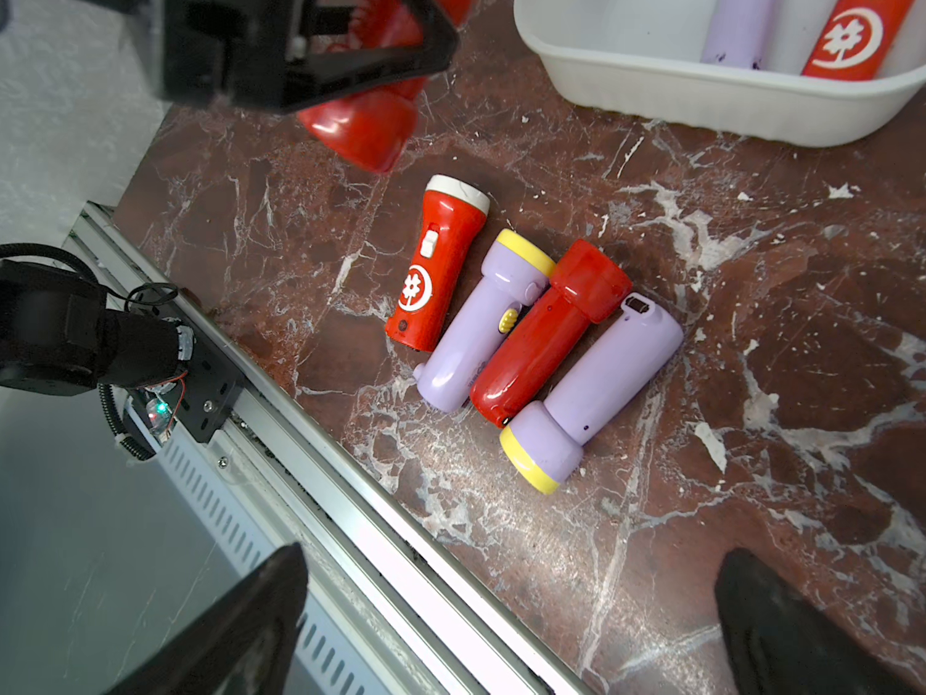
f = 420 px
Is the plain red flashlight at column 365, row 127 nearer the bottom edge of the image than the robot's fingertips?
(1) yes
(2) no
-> 2
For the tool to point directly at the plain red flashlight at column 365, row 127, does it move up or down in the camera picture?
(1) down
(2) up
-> 2
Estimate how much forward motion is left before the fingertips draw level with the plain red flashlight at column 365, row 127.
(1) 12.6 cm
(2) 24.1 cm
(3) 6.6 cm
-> 1
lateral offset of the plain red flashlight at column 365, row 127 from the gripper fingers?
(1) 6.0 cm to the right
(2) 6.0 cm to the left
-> 2
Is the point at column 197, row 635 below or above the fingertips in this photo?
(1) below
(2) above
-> 1
